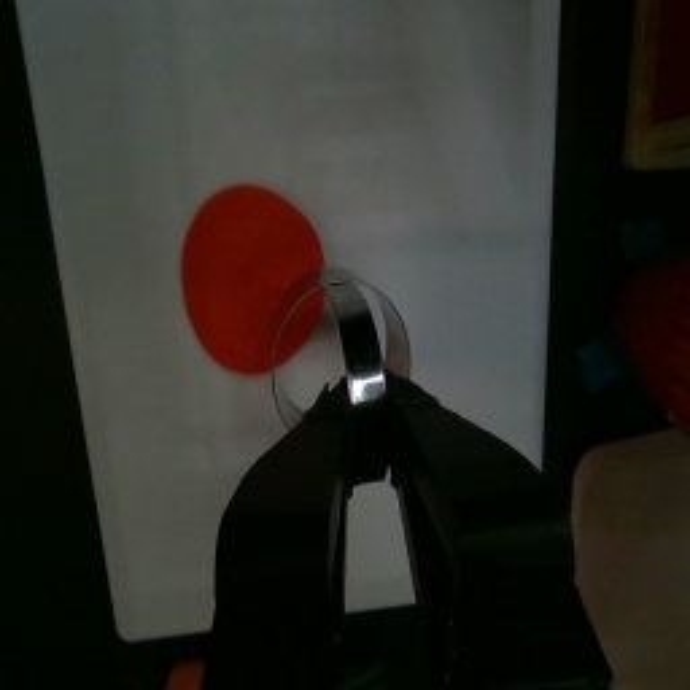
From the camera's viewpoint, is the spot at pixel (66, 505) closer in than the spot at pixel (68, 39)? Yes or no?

no

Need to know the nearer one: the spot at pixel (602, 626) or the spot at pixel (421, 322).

the spot at pixel (421, 322)

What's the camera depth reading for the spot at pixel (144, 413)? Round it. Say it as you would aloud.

twenty-four centimetres

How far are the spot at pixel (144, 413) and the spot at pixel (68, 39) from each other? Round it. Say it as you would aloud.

fifteen centimetres

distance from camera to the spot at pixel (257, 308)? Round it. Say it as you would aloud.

twenty-four centimetres

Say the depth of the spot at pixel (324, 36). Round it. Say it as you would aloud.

twenty-two centimetres

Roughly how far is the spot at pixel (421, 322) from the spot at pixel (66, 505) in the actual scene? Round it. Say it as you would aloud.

twenty-three centimetres

